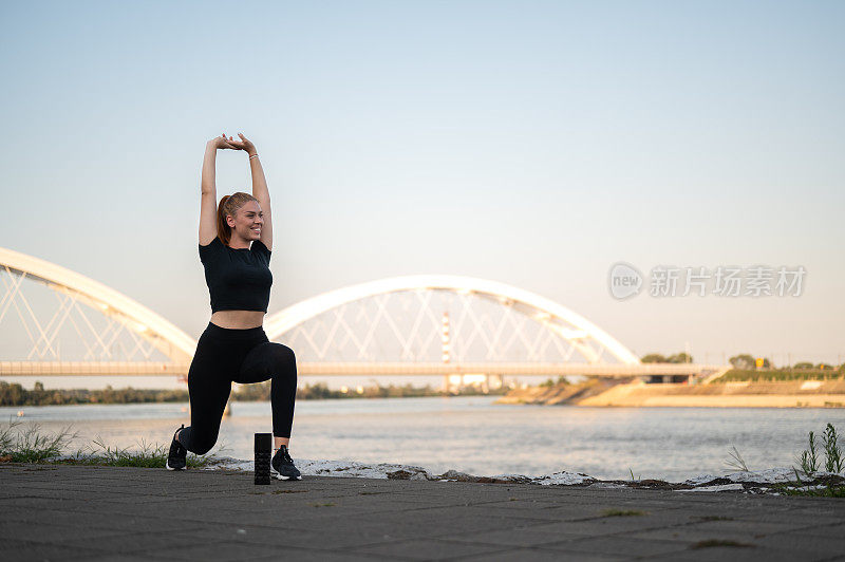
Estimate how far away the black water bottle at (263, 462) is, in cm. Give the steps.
Opposite edges: (263, 433), (263, 485)
Real span ~ 27.8 cm
Span in pixels = 485 - 433 = 52 px
Focal length ~ 960 px
Distance from the camera = focal length * real span / span in pixels = 960 * 27.8 / 52 = 513.2 cm
